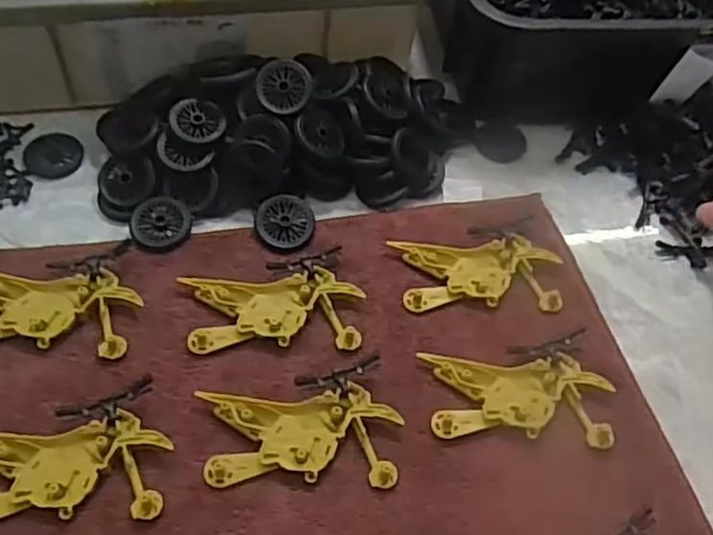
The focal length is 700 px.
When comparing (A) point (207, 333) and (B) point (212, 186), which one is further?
(B) point (212, 186)

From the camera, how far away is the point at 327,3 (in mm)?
489

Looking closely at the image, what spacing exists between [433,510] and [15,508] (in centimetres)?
20.4

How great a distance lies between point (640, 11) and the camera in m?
0.581

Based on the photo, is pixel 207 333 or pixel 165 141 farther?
pixel 165 141

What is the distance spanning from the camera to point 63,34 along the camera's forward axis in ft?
1.495

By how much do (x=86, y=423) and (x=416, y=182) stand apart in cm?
26.0

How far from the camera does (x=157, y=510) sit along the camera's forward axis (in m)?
0.346

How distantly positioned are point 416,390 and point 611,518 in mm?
119

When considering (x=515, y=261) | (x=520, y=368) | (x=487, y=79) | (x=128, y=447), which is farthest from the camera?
(x=487, y=79)

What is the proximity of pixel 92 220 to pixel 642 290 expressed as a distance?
1.195ft

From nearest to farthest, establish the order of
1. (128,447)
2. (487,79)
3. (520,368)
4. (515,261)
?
(128,447) < (520,368) < (515,261) < (487,79)

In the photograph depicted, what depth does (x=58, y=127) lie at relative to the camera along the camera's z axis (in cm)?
50.1

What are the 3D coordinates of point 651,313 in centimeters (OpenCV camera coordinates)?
(18.9, 2.9, 45.2)

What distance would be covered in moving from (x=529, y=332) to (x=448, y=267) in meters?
0.064

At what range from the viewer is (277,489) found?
1.178 feet

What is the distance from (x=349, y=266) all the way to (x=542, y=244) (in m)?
0.129

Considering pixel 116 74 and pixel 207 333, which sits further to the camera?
pixel 116 74

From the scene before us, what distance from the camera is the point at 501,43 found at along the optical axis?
1.654 feet

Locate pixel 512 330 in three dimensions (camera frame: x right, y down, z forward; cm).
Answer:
(9.4, 3.8, 42.4)

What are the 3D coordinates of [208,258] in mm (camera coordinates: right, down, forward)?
(-93, -6, 443)

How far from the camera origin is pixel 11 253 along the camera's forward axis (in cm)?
42.8

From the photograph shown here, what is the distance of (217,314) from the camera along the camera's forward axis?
1.366 ft
